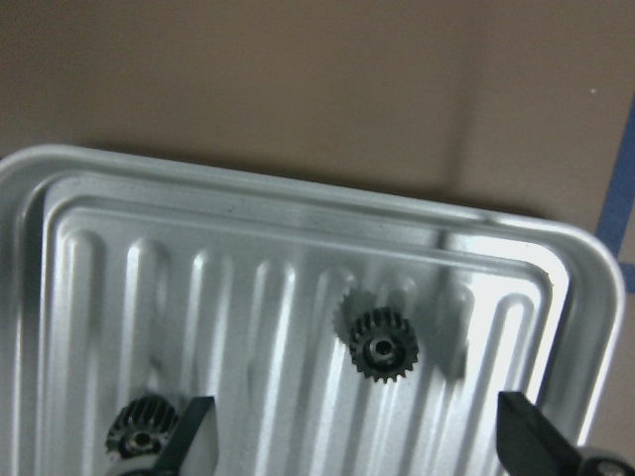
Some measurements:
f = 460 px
How distant is the ribbed metal tray near (x=299, y=187) from the point at (x=453, y=185)? [inches] 1.9 inches
Can you tell how far the ribbed metal tray near (x=299, y=187) is from the camera? [inches] 5.4 inches
Estimate the real-world distance between the point at (x=507, y=176) and the point at (x=212, y=73). [inches] 3.8 inches
Can you tell how far the point at (x=51, y=202) is from the camera? [inches] 5.5 inches
What is the distance between the camera and the point at (x=610, y=231)? [inches] 5.9 inches
I want to know how far the point at (x=453, y=185) is from the camera. [inches] 5.7 inches
The point at (x=436, y=188) is less than 4 inches from camera, true? Reply YES or NO. NO
Given 10 inches, is the point at (x=525, y=145) nearer the camera than that? Reply YES or NO. YES
